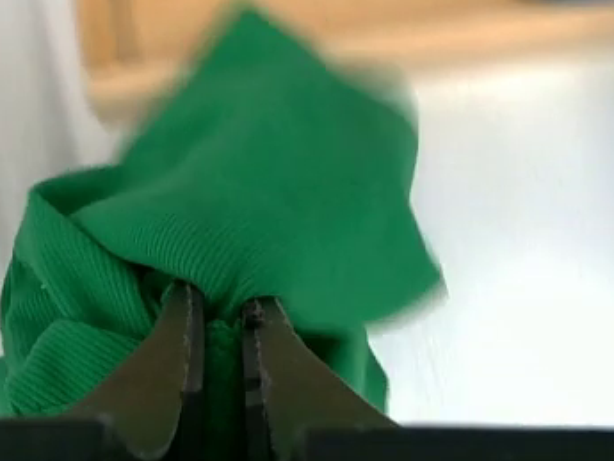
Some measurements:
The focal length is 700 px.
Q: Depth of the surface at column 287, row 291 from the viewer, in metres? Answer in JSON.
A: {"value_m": 0.144}
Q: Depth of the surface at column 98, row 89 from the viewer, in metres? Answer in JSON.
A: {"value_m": 0.357}
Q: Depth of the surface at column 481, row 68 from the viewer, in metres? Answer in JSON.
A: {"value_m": 0.442}
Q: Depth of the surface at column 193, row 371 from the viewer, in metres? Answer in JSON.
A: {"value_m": 0.095}
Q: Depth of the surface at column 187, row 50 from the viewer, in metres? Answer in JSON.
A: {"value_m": 0.412}
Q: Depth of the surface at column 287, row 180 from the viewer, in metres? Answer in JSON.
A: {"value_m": 0.164}
